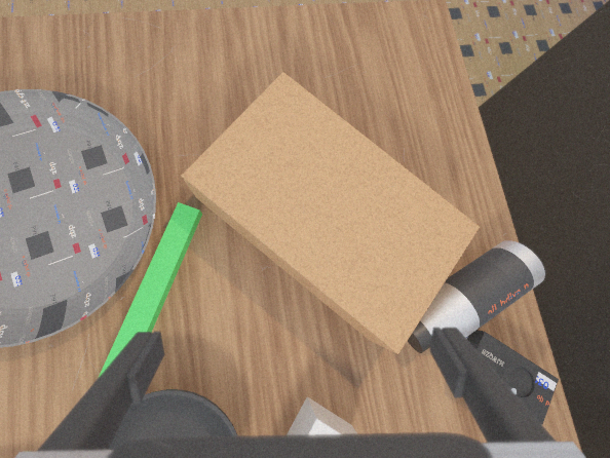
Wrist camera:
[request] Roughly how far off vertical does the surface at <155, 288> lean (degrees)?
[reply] 90 degrees
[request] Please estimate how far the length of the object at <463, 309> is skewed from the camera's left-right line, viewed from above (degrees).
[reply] 30 degrees
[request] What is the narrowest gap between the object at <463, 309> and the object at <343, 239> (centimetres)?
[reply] 0.8cm
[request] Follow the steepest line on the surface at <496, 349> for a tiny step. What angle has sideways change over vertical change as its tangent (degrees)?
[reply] 90 degrees
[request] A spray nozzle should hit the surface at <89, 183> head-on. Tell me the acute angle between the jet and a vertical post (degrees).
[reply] 0 degrees
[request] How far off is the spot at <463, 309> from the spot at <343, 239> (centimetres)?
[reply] 12.7cm
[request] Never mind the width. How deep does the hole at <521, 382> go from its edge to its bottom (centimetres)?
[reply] 0.3cm
